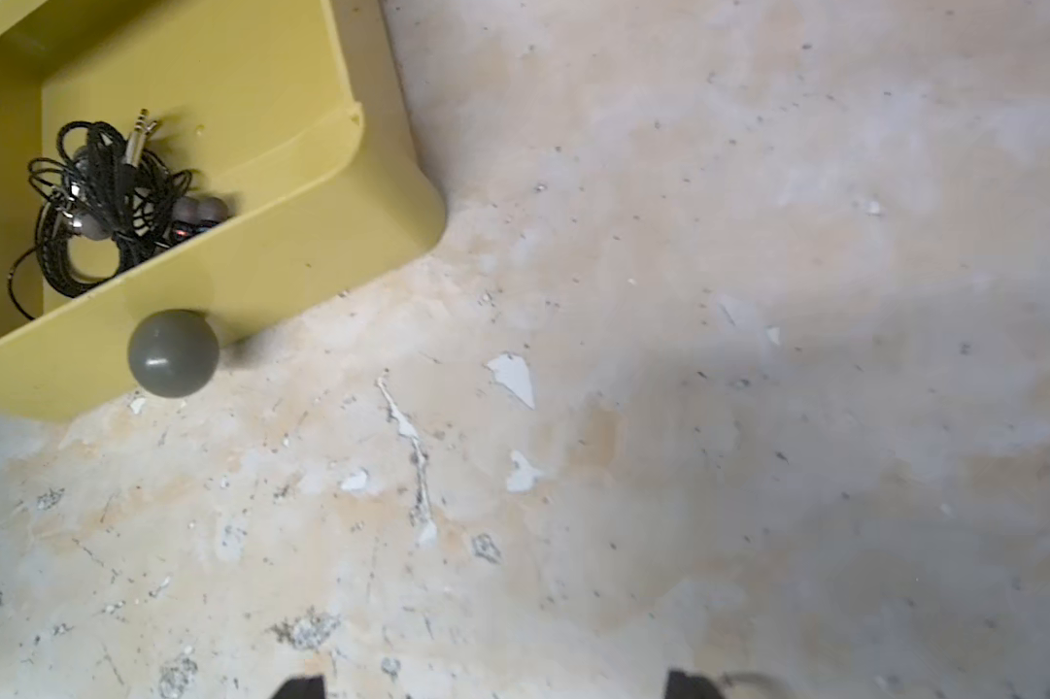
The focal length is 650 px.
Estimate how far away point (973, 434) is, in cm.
16.0
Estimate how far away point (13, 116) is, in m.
0.314
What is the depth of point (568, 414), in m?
0.199
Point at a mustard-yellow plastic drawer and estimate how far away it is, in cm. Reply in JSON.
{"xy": [221, 26], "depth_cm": 30.4}
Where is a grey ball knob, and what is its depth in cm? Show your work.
Pixel: (176, 346)
Opposite edges: (173, 310), (173, 397)
Apparent size = 397 - 310 = 87 px
True size ≈ 2.7 cm
Depth = focal length × true size / apparent size = 650 × 2.7 / 87 = 20.2 cm
